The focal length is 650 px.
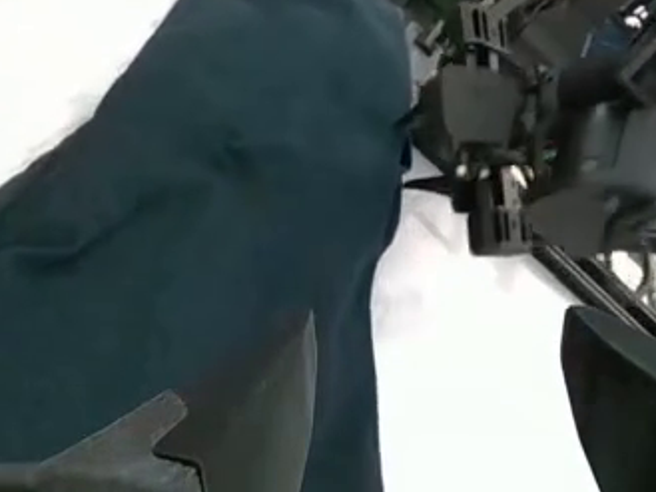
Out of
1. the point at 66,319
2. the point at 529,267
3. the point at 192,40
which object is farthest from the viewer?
the point at 529,267

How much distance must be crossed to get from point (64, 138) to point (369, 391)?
220mm

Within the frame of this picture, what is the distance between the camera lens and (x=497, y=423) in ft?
1.556

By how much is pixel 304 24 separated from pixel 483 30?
136 mm

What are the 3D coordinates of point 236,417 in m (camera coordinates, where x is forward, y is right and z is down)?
(0.069, -0.009, 0.018)

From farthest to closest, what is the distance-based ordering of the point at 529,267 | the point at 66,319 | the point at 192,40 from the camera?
the point at 529,267, the point at 192,40, the point at 66,319

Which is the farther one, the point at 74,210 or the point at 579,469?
the point at 579,469

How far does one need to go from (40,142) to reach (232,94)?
118 millimetres

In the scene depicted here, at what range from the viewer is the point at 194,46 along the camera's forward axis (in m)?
0.423

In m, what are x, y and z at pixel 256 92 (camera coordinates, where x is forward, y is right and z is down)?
(0.431, -0.047, -0.102)

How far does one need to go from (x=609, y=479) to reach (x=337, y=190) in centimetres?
35.0

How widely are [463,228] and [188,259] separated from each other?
331mm

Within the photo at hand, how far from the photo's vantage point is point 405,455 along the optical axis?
1.314 feet

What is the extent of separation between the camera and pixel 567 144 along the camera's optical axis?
1.159 ft

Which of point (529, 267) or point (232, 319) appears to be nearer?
point (232, 319)

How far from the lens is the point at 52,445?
0.257m

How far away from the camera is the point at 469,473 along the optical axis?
0.426m

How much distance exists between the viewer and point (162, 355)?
0.306 metres

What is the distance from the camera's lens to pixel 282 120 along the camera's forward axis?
43.2 cm

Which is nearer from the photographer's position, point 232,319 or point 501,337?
point 232,319

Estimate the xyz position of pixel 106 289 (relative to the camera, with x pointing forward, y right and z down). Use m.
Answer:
(0.308, -0.102, 0.020)

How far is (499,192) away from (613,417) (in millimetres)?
354

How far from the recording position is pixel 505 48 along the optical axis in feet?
1.469
